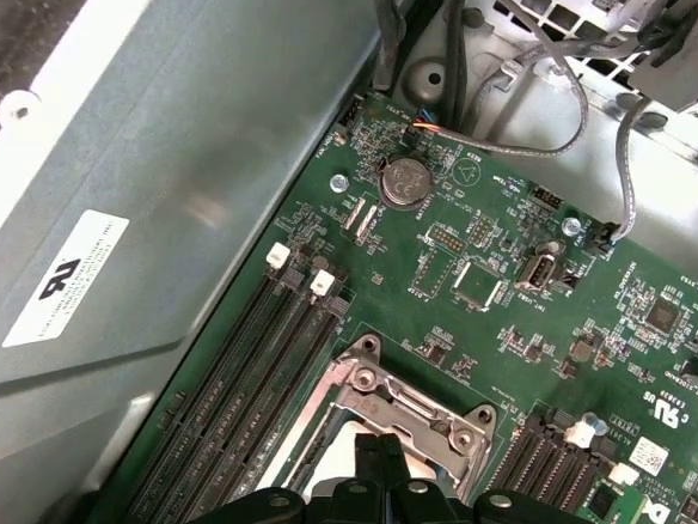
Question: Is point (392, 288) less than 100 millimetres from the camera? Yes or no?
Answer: No

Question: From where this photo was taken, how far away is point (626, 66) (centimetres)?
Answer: Close to 20.1 centimetres.

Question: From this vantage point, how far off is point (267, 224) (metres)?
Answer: About 0.206 metres from the camera.

